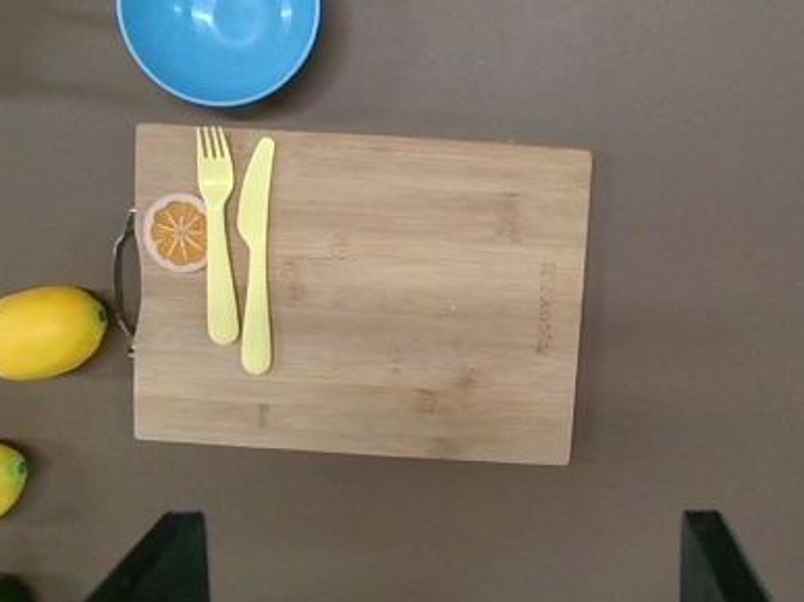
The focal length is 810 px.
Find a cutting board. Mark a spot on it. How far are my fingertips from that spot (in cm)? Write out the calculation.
Where the fingertips would meet: pixel (446, 528), depth: about 16.4 cm
Cutting board: pixel (429, 258), depth: about 58.8 cm
Ahead = object depth - fingertip depth = 58.8 - 16.4 = 42.4 cm
Right of the fingertips: about -3.9 cm
Down from the fingertips: about -3.8 cm
Total distance = sqrt(ahead^2 + right^2 + down^2) = sqrt(42.4^2 + (-3.9)^2 + (-3.8)^2) = 42.7 cm
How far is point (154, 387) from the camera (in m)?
0.599
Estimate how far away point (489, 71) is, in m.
0.588
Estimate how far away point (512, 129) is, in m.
0.593
